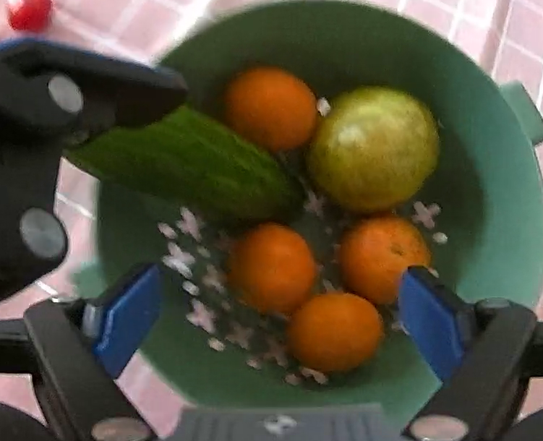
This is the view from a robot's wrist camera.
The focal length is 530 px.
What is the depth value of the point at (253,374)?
Around 0.246 meters
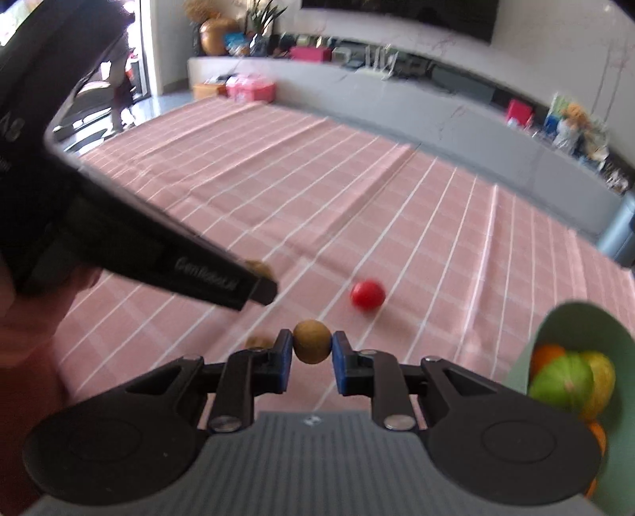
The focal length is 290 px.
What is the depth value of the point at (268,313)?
Around 0.237 meters
